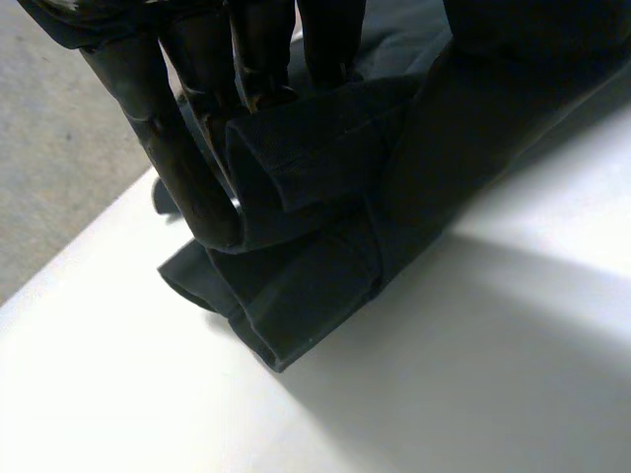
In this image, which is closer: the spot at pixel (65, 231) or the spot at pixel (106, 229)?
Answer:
The spot at pixel (106, 229)
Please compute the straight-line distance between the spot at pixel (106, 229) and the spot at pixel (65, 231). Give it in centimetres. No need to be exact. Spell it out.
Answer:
Twelve centimetres
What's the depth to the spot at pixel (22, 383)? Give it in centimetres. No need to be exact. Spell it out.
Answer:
Twenty-eight centimetres
